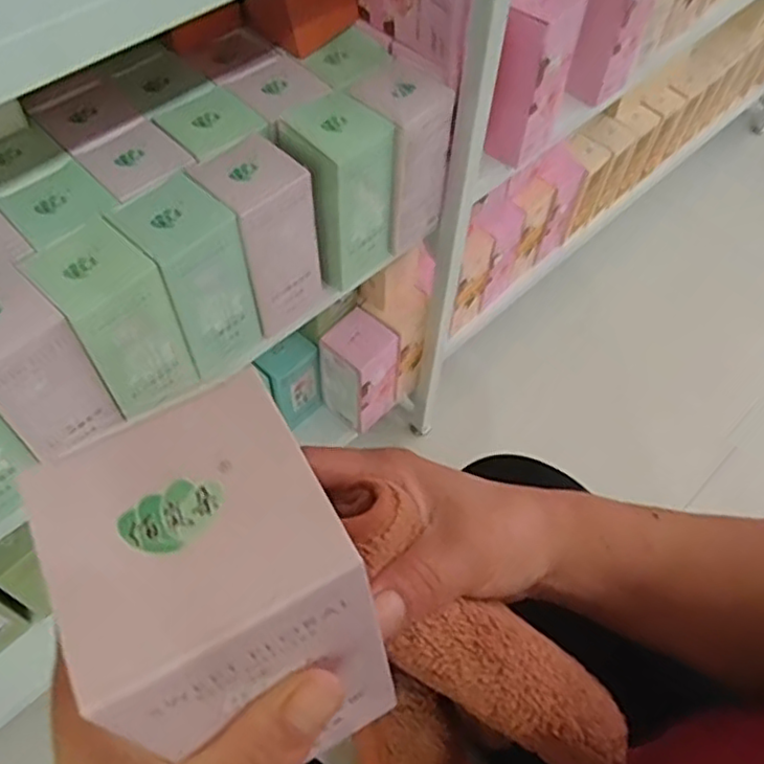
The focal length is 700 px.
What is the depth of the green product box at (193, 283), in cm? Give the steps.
Edge pixels: (150, 190), (245, 352)
Physical span ≈ 14.0 cm
Span in the image = √((245 − 150)² + (352 − 190)²) = 188 px
Distance = focal length × physical span ÷ span in the image = 700 × 14.0 ÷ 188 = 52.1 cm
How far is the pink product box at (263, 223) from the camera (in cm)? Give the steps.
Edge pixels: (237, 143), (312, 307)
Physical span ≈ 14.1 cm
Span in the image = √((312 − 237)² + (307 − 143)²) = 180 px
Distance = focal length × physical span ÷ span in the image = 700 × 14.1 ÷ 180 = 54.8 cm
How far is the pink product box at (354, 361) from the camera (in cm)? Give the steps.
Edge pixels: (358, 306), (358, 432)
Physical span ≈ 14.8 cm
Span in the image = 432 − 306 = 126 px
Distance = focal length × physical span ÷ span in the image = 700 × 14.8 ÷ 126 = 82.2 cm
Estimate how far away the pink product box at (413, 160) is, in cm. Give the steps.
Edge pixels: (388, 60), (432, 230)
Physical span ≈ 15.0 cm
Span in the image = √((432 − 388)² + (230 − 60)²) = 176 px
Distance = focal length × physical span ÷ span in the image = 700 × 15.0 ÷ 176 = 59.7 cm
